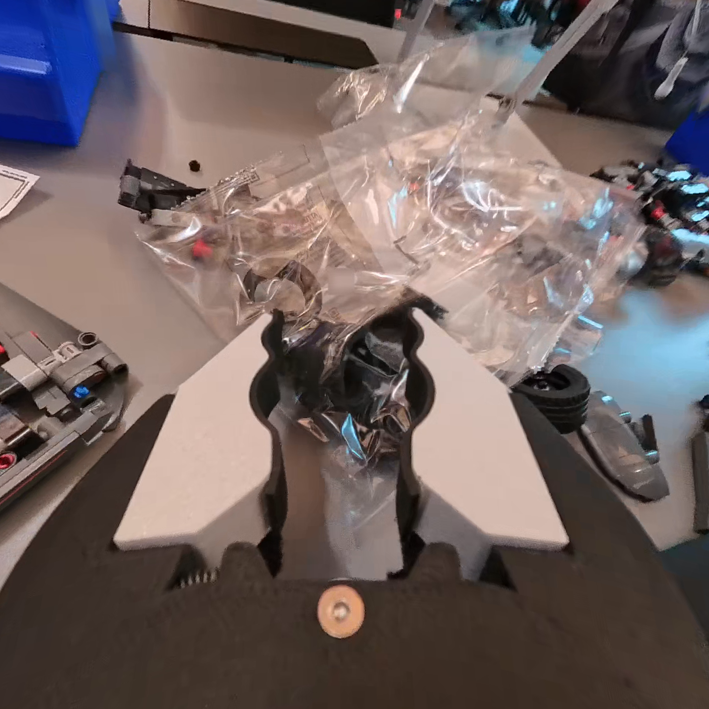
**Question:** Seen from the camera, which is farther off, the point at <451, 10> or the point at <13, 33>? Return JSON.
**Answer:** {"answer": "point at <451, 10>"}

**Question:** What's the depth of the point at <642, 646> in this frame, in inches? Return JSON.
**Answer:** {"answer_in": 2}

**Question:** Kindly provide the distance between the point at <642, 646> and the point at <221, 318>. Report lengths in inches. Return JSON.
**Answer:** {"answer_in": 7}

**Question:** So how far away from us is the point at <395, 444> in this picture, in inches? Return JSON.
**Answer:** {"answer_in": 7}

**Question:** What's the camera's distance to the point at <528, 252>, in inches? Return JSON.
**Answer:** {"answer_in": 9}

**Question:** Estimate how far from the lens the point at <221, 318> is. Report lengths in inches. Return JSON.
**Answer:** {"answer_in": 8}

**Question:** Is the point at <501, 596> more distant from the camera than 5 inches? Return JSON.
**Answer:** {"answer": false}

